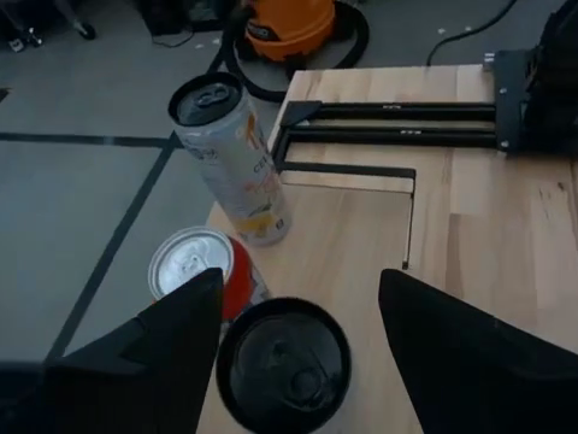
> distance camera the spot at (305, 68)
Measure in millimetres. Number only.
2232
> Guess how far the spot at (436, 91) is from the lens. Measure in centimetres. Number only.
65.2
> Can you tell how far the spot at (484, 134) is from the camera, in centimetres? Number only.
56.3
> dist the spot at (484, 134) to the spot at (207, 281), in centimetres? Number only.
57.0
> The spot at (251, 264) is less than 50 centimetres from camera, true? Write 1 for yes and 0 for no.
1
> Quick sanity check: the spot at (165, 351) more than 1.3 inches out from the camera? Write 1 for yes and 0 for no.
1
